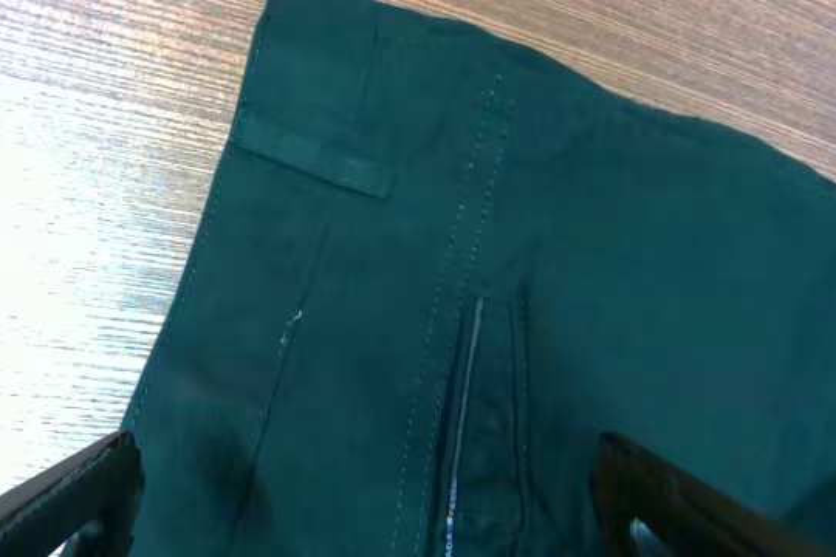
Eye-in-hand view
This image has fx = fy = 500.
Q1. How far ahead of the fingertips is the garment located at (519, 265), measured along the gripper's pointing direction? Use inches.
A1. 4.1

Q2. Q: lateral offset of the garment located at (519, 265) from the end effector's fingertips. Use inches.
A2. 2.3 right

